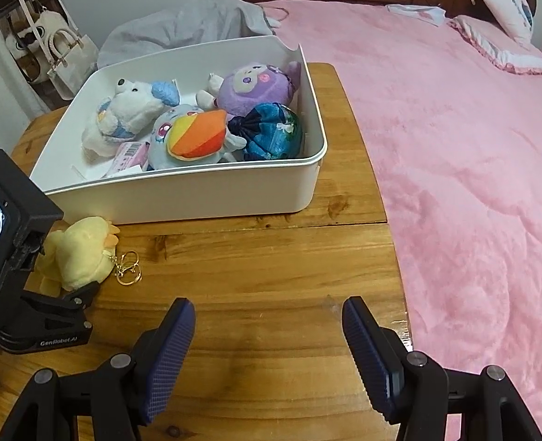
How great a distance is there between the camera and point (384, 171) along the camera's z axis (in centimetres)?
45.3

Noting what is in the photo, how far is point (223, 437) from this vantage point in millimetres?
183

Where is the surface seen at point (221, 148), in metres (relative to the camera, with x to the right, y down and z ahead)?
(-0.049, -0.070, 0.273)

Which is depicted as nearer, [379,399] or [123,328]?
[379,399]

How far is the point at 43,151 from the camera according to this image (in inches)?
9.68

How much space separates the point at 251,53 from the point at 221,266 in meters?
0.282

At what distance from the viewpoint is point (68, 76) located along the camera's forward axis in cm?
63.7

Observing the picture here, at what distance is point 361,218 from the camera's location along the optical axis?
0.909ft

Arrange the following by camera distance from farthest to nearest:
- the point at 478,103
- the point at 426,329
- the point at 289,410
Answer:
the point at 478,103
the point at 426,329
the point at 289,410

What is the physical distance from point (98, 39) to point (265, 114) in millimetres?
1063

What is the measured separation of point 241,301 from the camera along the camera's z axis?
24.2 centimetres

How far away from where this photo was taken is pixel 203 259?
0.264 metres

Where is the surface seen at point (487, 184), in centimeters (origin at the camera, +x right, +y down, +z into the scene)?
(42.0, -7.1, 43.8)

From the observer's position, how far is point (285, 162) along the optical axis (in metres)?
0.210

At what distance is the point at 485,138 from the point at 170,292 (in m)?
0.683

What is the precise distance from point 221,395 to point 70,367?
166 millimetres

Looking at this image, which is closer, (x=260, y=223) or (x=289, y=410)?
(x=289, y=410)

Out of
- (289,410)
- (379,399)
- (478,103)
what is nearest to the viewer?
(379,399)

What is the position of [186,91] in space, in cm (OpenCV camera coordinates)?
(-12.4, -19.2, 38.4)

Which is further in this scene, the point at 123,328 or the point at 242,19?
the point at 242,19

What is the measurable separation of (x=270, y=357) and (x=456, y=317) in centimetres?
28.9

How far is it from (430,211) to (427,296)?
0.141 meters

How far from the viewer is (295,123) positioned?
0.283m
